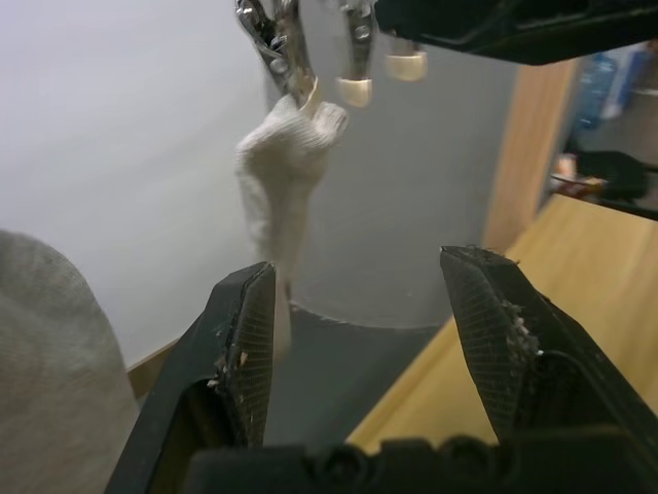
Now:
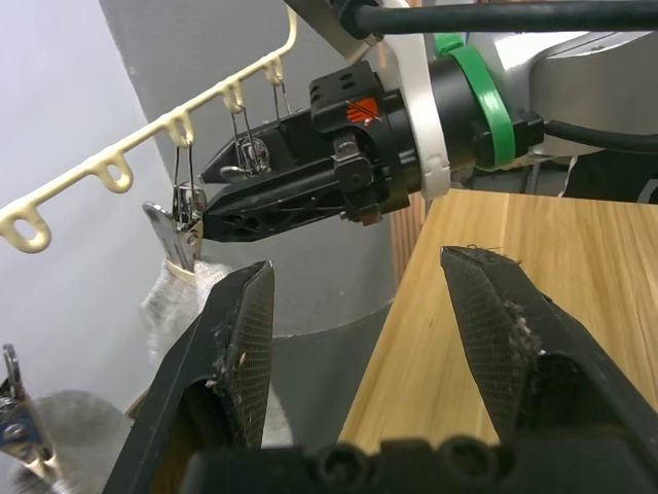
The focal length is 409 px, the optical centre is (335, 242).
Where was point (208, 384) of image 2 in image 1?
on the gripper
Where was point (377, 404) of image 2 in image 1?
[412, 409]
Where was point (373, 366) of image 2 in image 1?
[420, 364]
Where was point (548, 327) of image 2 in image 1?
on the gripper
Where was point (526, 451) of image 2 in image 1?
on the gripper
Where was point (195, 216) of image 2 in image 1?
moved
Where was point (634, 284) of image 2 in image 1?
out of view
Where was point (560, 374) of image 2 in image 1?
on the gripper
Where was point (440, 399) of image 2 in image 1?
hidden
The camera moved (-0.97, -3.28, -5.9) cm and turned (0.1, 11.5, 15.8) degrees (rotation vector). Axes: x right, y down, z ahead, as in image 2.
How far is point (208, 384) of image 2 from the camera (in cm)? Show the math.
In image 1: it moves with the camera, so can't triangulate
Estimated depth ≈ 6.3 cm
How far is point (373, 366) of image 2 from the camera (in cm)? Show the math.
In image 1: (420, 364)
Lens distortion: small
Without the rotation = (420, 364) rotated by (-0.1, -11.5, -15.8) degrees = (367, 345)
Shift in y = 345 - 366 = -21 px
Pixels from centre = 345 - 242 = 103 px
Depth = (focal length * move down - pixels from centre * move ahead) / shift = (409 * (-3.28) - 103 * (-5.9)) / (-21) = (-1341.52 - (-607.7)) / (-21) = -733.82 / (-21) = 34.9 cm
